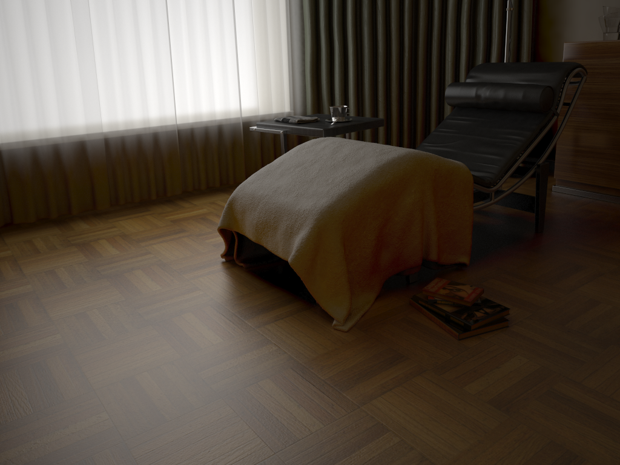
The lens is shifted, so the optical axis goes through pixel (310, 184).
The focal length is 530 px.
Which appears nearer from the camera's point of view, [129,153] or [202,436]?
[202,436]

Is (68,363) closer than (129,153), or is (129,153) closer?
(68,363)

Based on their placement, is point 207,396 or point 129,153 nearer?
point 207,396

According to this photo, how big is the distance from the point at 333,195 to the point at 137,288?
2.94 ft

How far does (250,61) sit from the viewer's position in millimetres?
3579

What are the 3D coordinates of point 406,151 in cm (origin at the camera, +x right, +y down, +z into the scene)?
(36, -12, 202)

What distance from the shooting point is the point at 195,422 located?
1.33m

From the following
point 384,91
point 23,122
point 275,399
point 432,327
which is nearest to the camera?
point 275,399

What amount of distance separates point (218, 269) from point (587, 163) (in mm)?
2226

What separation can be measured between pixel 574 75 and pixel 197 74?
216 cm

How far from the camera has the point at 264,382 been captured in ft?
4.87

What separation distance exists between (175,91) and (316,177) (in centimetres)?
168

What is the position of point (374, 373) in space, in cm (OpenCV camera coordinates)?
(18, 53, 151)

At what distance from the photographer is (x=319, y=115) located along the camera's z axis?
320 centimetres

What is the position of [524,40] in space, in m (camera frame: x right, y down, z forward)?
(1.41, -0.95, 3.51)

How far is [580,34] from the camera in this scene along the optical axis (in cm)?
345

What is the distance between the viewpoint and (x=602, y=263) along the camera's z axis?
2212mm

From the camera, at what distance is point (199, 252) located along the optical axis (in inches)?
98.0

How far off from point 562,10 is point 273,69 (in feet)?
6.41

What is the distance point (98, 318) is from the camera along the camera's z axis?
6.20ft

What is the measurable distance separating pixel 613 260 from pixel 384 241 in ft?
3.38

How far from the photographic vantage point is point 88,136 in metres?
3.03

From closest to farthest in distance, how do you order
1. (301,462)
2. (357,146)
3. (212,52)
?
(301,462) < (357,146) < (212,52)
